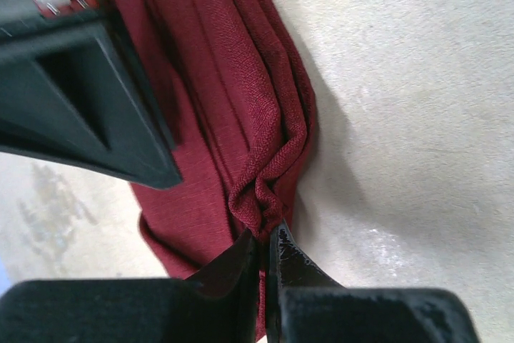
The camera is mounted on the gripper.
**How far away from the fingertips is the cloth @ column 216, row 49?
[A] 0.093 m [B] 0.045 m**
[A] 0.093 m

